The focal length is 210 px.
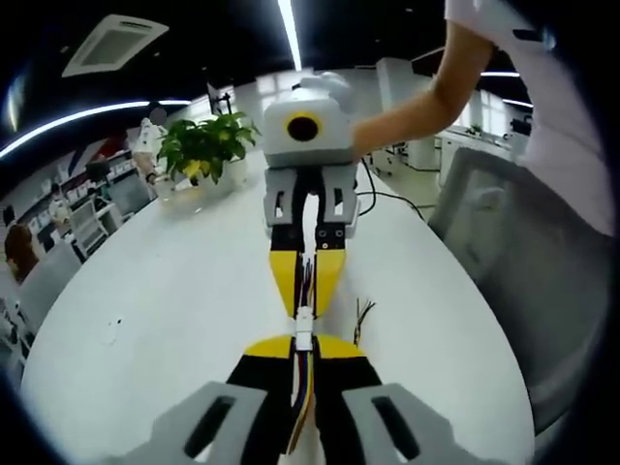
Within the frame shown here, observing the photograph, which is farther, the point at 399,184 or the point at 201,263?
the point at 399,184

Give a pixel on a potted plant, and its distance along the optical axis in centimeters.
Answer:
[202,144], 54.8 centimeters

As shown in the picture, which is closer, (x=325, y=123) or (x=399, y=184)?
(x=325, y=123)

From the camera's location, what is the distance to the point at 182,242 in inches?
17.33

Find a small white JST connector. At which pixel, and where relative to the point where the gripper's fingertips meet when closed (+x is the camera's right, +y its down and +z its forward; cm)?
(305, 325), offset (0.2, 0.6, -0.2)

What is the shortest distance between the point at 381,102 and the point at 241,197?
5.715 m

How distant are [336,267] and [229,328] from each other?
17.4 centimetres

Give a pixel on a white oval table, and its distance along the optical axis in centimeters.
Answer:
(173, 281), 31.6 centimeters

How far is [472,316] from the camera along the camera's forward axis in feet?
0.567

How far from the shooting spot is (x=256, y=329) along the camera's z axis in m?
0.221

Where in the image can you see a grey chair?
(504, 243)

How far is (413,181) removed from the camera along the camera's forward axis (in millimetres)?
2910

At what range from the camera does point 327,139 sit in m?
0.146

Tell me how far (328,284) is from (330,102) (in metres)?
0.134

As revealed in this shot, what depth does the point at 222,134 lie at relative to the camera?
22.17 inches

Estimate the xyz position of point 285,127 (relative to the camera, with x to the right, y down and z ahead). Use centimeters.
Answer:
(-1.7, -8.5, 13.9)

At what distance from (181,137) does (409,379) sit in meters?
0.788

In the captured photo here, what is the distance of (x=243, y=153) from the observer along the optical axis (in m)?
0.680

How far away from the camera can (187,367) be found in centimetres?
17.4

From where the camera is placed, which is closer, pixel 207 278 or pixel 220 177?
pixel 207 278

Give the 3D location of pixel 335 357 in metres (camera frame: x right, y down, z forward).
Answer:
(0.013, 0.052, 0.077)
